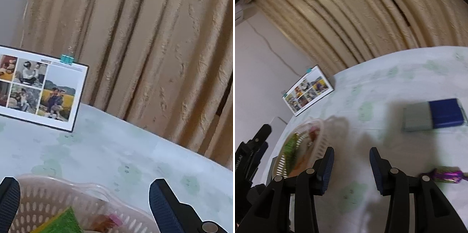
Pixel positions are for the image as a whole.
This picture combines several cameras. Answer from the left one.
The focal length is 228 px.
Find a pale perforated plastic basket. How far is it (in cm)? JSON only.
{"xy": [53, 196], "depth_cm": 21.7}
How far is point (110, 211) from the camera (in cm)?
20.9
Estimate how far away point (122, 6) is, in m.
0.861
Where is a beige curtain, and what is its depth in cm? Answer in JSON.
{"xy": [212, 19], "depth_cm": 70.3}
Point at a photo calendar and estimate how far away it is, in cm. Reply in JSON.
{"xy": [18, 85], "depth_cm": 45.5}
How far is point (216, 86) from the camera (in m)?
0.759
